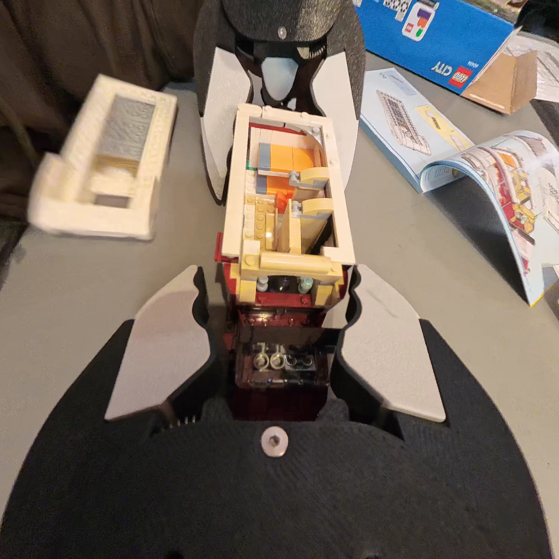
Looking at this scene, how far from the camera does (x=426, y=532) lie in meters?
0.04

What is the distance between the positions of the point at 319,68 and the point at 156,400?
208 mm

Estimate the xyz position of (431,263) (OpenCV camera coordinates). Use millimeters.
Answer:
(138, -14, 212)

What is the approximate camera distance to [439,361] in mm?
71

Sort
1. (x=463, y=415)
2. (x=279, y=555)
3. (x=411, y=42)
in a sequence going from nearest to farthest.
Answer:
(x=279, y=555)
(x=463, y=415)
(x=411, y=42)

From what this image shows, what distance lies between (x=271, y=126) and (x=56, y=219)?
0.498ft

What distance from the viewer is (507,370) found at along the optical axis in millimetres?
182

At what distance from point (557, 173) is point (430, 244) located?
15.1cm

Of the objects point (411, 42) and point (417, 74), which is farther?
point (417, 74)

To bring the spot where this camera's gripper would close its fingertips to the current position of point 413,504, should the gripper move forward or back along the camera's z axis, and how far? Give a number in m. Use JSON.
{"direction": "back", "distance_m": 0.103}

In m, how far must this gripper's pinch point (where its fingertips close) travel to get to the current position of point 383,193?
0.16

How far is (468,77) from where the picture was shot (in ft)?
1.07

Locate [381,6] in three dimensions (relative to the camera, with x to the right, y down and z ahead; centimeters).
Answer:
(13.5, -36.3, 31.2)

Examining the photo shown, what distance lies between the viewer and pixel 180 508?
0.135 feet

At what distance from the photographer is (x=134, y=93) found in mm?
212

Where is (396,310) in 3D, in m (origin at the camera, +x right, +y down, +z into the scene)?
(0.045, 0.012, 0.091)

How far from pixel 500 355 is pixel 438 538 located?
21.1 cm

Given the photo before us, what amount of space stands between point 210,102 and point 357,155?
164mm

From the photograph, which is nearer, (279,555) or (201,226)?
(279,555)

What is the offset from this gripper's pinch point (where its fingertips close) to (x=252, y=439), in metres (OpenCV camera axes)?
(-0.005, 0.043, -0.094)

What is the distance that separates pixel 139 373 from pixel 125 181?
0.542 feet

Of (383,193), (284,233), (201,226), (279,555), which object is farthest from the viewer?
(383,193)

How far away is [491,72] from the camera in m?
0.39

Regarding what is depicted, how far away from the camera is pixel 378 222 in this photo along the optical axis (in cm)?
22.2

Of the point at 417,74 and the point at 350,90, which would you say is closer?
the point at 350,90

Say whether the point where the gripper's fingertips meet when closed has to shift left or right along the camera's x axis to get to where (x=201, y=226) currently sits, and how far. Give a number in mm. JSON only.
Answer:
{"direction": "left", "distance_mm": 62}

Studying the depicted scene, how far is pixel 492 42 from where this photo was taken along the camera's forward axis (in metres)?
0.29
